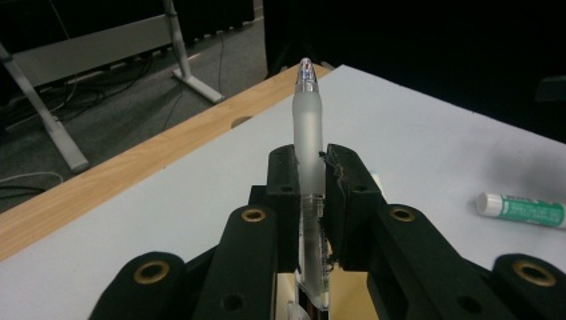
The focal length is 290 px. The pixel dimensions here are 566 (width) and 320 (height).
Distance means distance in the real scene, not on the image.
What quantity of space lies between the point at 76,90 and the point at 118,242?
185.2 cm

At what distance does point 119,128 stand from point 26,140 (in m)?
0.441

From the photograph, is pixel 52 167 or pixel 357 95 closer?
pixel 357 95

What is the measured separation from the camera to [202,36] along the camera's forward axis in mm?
2223

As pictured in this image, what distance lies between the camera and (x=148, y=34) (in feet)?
4.965

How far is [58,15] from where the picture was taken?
134.2cm

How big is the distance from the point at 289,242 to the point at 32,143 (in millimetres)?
1785

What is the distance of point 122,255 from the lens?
28.6 cm

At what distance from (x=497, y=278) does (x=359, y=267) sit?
0.109 ft

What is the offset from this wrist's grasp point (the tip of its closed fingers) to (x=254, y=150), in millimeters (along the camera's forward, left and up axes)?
(286, 48, 20)

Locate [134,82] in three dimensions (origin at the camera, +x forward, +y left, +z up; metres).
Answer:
(1.790, 0.919, 0.486)

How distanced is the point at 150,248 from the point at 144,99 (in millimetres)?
1567

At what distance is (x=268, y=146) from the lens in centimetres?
40.4

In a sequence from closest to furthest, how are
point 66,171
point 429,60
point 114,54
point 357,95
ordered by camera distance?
1. point 357,95
2. point 429,60
3. point 66,171
4. point 114,54

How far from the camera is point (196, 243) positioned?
0.969ft

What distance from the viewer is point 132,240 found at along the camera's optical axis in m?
0.298

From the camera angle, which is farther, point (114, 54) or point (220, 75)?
point (220, 75)

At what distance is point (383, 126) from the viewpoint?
435 millimetres

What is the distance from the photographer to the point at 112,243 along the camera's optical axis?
0.296 m

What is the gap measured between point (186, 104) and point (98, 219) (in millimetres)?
1383

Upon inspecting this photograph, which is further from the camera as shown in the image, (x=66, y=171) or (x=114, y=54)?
(x=114, y=54)

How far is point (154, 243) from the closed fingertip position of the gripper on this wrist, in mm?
244

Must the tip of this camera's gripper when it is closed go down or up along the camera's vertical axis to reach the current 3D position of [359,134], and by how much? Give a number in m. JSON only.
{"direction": "up", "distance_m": 0.045}

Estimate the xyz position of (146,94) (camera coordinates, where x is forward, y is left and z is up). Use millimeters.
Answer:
(1695, 798, 389)

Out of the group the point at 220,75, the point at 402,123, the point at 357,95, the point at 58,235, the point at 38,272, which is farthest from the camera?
the point at 220,75

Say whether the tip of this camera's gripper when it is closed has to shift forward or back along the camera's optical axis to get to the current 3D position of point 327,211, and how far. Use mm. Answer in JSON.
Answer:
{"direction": "back", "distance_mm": 19}

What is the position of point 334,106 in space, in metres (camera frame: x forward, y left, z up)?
(0.474, -0.086, 0.089)
